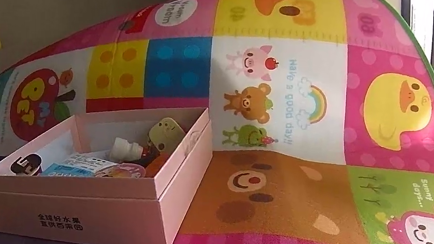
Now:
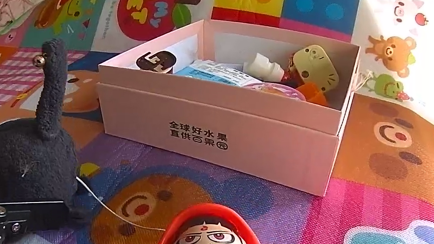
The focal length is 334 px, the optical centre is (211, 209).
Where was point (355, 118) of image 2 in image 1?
[212, 175]
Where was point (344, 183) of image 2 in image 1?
[189, 237]
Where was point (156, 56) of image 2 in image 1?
[26, 160]
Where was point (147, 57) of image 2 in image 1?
[19, 162]
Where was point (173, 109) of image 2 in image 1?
[38, 204]
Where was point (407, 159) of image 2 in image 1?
[257, 199]
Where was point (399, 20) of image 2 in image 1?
[251, 70]
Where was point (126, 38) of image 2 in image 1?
[19, 140]
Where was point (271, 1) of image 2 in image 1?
[133, 83]
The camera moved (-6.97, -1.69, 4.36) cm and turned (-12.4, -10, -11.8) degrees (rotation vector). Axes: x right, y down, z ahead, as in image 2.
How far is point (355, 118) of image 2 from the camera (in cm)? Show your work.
In image 1: (212, 175)
Lens distortion: too large to triangulate
Estimated depth ≈ 31.6 cm
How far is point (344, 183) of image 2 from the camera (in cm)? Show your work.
In image 1: (189, 237)
Lens distortion: too large to triangulate
Estimated depth ≈ 24.1 cm
